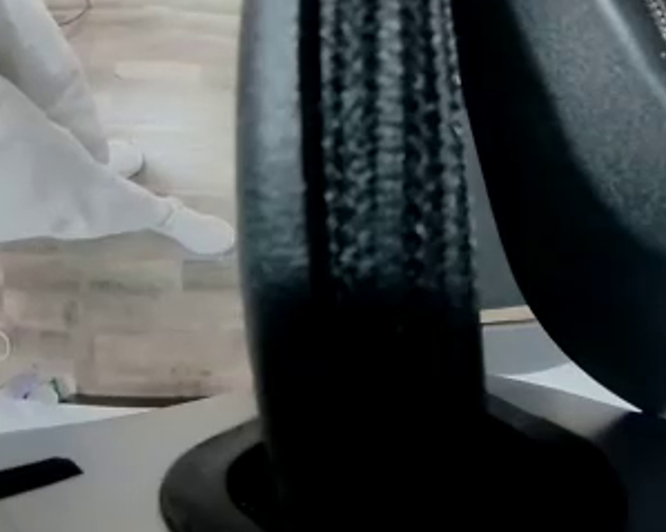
- is the camera less than 39cm away from the spot at pixel (141, 372)
- No.
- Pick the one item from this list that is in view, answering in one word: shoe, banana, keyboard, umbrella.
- Shoe
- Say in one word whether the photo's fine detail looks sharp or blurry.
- Blurry
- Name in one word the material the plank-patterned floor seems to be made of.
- Wood
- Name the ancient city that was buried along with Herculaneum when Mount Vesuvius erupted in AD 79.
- Pompeii
